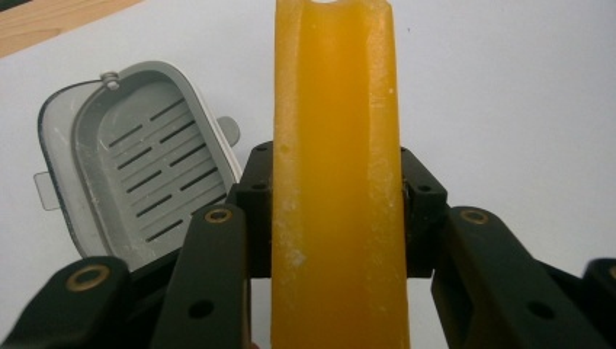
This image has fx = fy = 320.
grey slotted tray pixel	(137,175)
